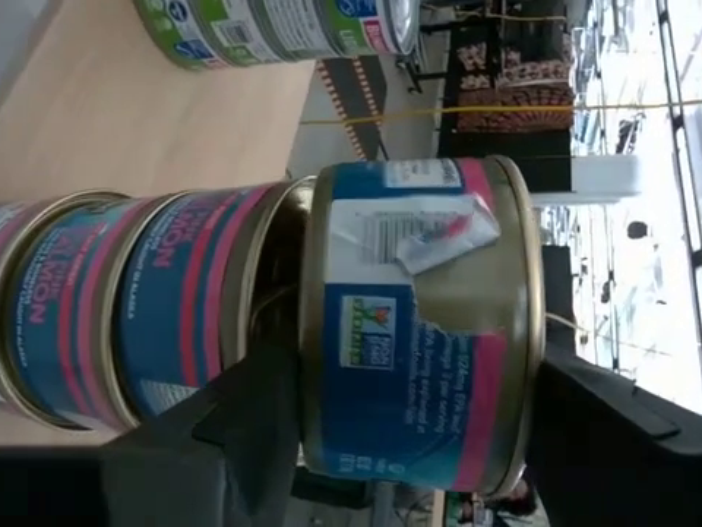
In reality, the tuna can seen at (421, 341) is 45 millimeters wide.
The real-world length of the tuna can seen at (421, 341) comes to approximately 69 millimeters.
